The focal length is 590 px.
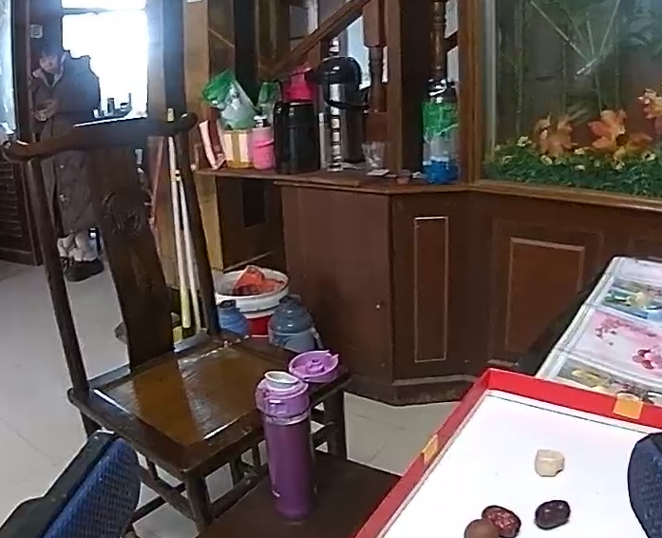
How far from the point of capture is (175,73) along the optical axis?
7.254 ft

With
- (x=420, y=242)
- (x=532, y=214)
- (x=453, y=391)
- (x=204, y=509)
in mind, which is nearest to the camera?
(x=204, y=509)

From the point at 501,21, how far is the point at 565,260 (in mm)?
741

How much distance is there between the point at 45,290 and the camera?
10.526 feet

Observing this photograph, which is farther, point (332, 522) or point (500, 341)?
point (500, 341)

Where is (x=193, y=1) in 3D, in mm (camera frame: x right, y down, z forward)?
(-547, -1020, 2051)

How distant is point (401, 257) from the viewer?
176.8 cm

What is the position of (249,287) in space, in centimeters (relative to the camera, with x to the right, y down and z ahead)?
(-29.1, 6.6, 207.8)

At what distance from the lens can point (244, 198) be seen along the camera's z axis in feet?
7.658

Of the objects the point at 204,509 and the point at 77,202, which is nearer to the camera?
the point at 204,509

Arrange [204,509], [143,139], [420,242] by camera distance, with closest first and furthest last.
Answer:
[204,509] → [143,139] → [420,242]

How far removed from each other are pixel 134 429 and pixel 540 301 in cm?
121.9

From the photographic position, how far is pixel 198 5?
2.046m

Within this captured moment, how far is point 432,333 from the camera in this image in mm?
1862

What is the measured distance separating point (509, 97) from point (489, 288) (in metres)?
0.592

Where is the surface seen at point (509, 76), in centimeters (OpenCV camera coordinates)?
(52.7, -57.8, 163.2)

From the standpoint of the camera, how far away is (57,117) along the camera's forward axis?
2.990 metres

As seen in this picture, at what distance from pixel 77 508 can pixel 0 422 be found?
2.152 metres

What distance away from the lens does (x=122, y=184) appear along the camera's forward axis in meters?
1.157

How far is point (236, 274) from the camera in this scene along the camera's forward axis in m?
2.220

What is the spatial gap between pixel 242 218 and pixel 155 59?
0.760 meters

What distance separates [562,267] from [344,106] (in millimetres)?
943

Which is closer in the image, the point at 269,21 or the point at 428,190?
the point at 428,190
